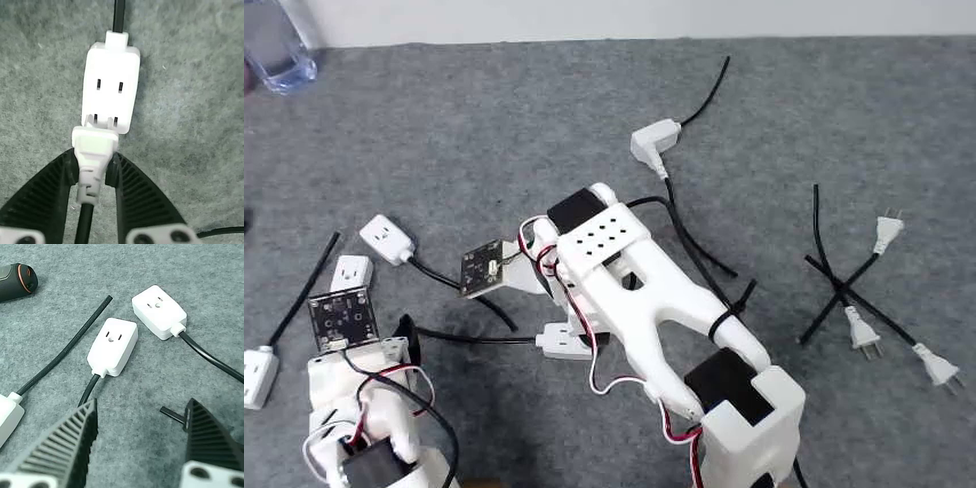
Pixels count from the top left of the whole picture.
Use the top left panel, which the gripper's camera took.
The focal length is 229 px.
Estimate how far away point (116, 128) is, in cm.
13.9
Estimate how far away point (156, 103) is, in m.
0.148
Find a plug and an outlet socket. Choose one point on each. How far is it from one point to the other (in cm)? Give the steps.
Plug: at (93, 148), depth ≈ 12.1 cm
Outlet socket: at (111, 84), depth ≈ 12.6 cm
Offset in the image plane ≈ 3.6 cm
Depth offset = 12.6 − 12.1 = 0.5 cm
Distance = √(offset in the image plane² + depth offset²) = √(3.6² + 0.5²) = 3.6 cm
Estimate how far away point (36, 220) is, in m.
0.081
